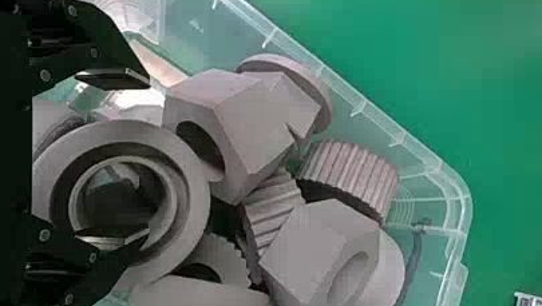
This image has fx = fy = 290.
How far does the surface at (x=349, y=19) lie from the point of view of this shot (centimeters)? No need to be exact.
~45 cm
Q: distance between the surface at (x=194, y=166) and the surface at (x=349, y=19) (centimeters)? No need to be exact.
~39 cm
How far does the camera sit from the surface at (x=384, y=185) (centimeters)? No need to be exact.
~28 cm
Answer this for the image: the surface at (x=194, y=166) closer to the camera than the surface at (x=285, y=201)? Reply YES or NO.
YES
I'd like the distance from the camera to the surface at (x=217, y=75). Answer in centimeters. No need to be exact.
~21 cm
